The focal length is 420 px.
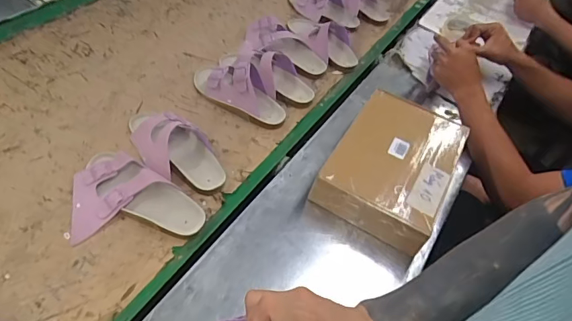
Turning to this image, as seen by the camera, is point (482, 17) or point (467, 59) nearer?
point (467, 59)

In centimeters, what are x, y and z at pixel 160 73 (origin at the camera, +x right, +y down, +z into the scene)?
(-29.5, -20.4, 95.8)

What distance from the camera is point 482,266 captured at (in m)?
0.422

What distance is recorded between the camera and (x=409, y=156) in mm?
815

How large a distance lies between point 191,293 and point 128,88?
0.494m

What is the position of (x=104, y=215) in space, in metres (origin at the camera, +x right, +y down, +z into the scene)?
(-0.305, 0.092, 0.686)

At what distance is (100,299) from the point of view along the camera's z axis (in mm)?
604

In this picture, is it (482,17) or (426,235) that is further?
(482,17)

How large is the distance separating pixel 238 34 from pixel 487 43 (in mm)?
624

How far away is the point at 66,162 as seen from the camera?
750 millimetres

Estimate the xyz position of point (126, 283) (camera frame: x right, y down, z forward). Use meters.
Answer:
(-0.242, 0.187, 0.629)

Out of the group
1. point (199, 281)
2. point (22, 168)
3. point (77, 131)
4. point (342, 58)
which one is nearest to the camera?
point (199, 281)

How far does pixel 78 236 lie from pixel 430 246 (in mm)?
593

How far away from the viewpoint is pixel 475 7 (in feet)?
4.650

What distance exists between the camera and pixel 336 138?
0.930 m

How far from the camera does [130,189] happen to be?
704 mm

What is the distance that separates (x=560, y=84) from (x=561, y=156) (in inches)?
24.55

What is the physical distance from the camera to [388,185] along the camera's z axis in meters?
0.750

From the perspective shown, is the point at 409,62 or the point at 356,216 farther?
the point at 409,62

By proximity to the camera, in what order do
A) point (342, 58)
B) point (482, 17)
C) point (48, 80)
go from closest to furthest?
point (48, 80) → point (342, 58) → point (482, 17)

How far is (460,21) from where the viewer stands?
128.2 cm

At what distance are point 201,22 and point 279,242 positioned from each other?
2.304 ft

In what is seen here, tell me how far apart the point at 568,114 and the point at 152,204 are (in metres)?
1.061
